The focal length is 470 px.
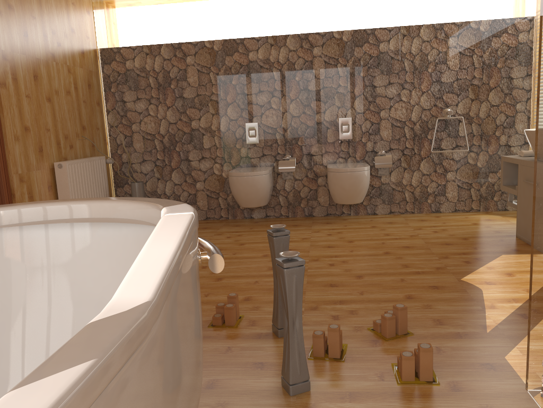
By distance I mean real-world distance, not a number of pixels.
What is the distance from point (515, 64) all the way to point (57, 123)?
12.9 ft

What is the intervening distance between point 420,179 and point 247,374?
3169 millimetres

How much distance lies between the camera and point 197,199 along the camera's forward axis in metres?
4.65

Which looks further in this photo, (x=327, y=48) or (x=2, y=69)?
(x=327, y=48)

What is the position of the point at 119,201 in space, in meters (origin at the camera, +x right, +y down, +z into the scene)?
(-0.47, -0.01, 1.44)

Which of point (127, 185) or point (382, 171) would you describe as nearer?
point (382, 171)

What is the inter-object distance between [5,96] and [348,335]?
2.75 m

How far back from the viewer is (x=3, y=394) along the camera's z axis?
4.48ft

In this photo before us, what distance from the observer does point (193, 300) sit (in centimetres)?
112

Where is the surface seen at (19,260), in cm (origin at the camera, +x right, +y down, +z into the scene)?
(-77, 17, 144)

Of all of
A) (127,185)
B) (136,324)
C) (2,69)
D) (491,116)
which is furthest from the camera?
(127,185)

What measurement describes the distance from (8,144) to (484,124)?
3.88m

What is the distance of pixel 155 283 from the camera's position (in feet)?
2.89

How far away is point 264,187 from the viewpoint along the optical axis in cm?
414

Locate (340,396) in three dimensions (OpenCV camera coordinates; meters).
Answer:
(0.23, 0.64, 1.55)

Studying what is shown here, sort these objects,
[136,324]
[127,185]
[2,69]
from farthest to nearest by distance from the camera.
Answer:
1. [127,185]
2. [2,69]
3. [136,324]

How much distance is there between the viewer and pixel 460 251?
124 inches

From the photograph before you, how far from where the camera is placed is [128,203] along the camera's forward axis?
1.41m

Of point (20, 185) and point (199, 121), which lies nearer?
point (20, 185)

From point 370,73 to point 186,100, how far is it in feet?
5.71

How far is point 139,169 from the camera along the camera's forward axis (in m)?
4.66

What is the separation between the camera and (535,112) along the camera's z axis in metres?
4.20

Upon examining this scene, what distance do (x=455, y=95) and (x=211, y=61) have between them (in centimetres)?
226
